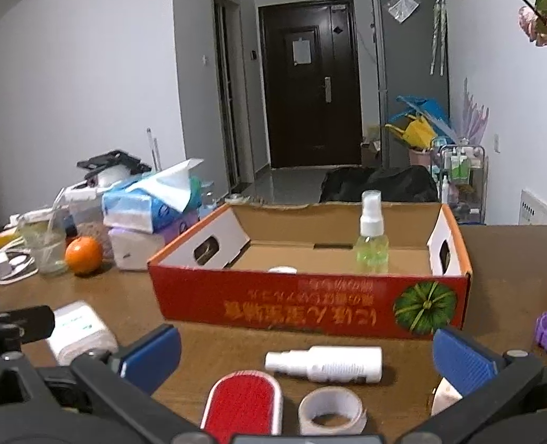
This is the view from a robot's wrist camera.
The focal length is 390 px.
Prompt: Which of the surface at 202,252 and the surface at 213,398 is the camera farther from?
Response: The surface at 202,252

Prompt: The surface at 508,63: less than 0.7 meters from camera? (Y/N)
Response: N

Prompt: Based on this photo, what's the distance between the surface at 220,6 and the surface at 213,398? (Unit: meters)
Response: 4.0 meters

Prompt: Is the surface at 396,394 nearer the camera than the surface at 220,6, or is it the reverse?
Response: The surface at 396,394

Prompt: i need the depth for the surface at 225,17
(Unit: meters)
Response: 3.8 meters

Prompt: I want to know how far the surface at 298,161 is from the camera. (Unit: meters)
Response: 4.9 meters

